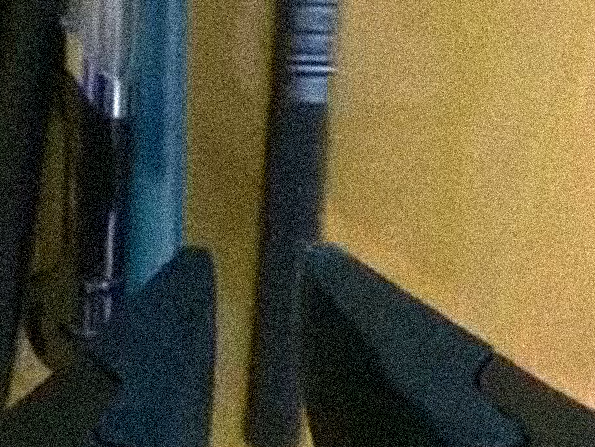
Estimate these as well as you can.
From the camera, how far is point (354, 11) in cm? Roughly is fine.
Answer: 14 cm
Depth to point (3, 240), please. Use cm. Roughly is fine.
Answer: 12 cm
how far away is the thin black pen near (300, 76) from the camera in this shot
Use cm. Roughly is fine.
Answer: 13 cm
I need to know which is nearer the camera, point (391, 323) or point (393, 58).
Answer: Point (391, 323)
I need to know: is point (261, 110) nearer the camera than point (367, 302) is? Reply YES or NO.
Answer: NO
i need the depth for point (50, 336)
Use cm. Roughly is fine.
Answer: 13 cm
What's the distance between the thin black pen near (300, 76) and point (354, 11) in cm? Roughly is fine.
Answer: 2 cm
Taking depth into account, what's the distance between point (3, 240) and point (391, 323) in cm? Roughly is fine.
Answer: 6 cm
